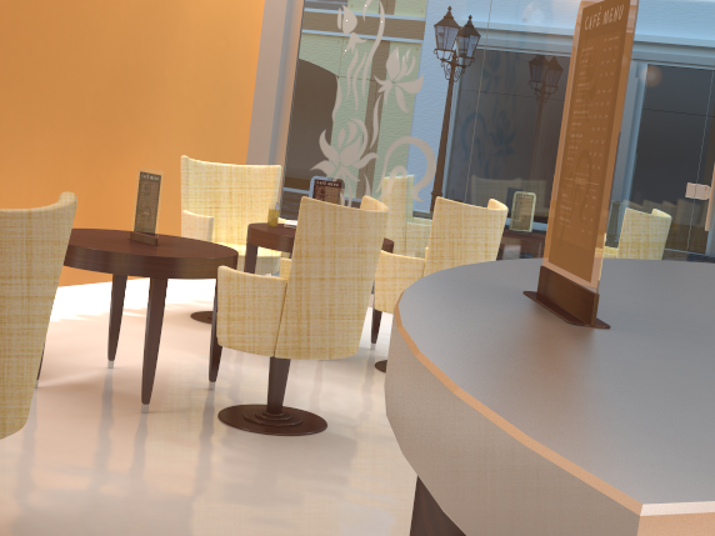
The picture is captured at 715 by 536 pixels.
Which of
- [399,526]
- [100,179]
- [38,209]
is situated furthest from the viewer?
[100,179]

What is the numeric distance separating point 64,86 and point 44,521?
3952mm

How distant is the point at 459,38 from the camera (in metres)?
8.03

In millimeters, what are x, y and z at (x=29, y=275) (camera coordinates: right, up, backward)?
(-864, -19, -2988)

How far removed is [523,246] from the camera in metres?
7.91

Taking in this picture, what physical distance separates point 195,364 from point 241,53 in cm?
340

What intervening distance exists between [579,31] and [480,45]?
667cm

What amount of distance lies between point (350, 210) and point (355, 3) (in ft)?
14.1

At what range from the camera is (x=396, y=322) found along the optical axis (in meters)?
1.16

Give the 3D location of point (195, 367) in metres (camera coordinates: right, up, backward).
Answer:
(-0.82, -0.51, -5.75)

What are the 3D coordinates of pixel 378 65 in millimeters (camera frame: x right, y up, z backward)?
(157, 1530, -8336)

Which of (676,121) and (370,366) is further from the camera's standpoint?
(676,121)

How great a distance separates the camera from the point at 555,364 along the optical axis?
101cm

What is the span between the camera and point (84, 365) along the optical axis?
5.53m

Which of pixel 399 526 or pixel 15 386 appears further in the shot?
pixel 399 526

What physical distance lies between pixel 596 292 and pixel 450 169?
22.7 ft

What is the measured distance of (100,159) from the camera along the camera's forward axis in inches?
286

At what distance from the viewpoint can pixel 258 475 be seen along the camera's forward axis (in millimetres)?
4134

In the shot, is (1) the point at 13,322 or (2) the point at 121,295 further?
(2) the point at 121,295

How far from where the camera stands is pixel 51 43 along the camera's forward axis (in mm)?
6688

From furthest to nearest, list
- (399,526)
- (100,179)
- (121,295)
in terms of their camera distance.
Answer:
(100,179), (121,295), (399,526)

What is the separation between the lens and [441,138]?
814cm

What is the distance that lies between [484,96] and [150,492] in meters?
4.89
